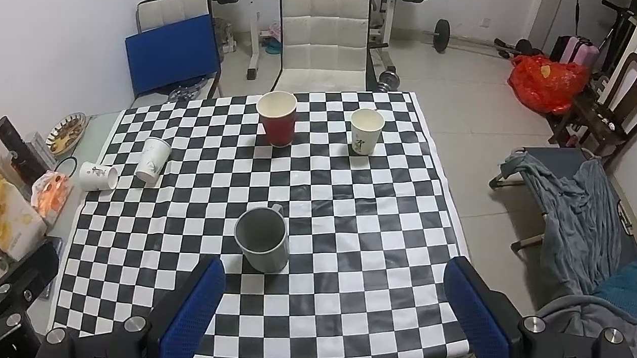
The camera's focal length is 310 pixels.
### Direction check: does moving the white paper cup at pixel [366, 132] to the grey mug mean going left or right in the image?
left

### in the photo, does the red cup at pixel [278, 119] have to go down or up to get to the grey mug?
down

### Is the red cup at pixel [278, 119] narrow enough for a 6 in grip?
yes

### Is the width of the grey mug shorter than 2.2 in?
no

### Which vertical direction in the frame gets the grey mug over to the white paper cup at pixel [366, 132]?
up

